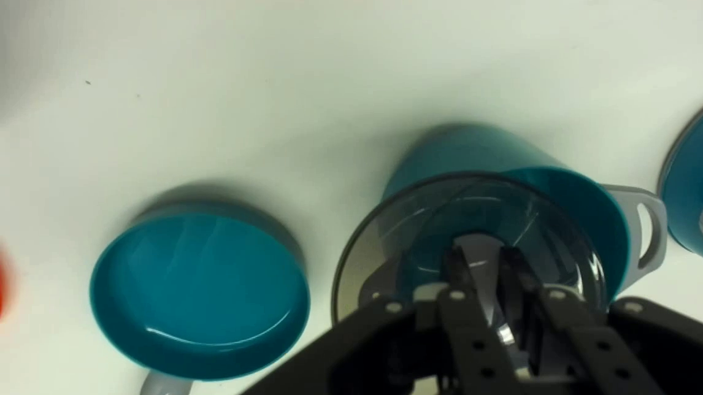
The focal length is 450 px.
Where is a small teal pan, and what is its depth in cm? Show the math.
Position in the image: (200, 301)
Edge pixels: (118, 349), (287, 234)
Span in the image = √((287 - 118)² + (349 - 234)²) = 204 px
True span ≈ 11.5 cm
Distance = focal length · true span / span in the image = 450 · 11.5 / 204 = 25.4 cm
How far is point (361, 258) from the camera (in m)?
0.182
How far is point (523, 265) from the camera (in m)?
0.150
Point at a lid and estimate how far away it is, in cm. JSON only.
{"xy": [473, 210], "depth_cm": 17.9}
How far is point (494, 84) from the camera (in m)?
0.245
